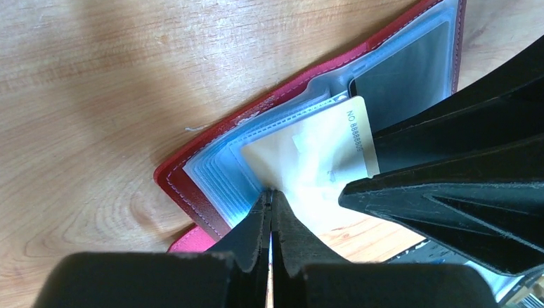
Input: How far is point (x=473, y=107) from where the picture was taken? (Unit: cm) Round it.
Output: About 12 cm from the camera.
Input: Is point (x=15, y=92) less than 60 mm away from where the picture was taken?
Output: no
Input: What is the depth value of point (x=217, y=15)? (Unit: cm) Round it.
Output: Maybe 10 cm.
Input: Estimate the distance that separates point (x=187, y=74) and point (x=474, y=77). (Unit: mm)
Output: The distance is about 170 mm.
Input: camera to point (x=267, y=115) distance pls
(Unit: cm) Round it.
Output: Roughly 12 cm from the viewpoint.
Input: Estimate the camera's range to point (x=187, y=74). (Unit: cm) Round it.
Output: That's 11 cm.
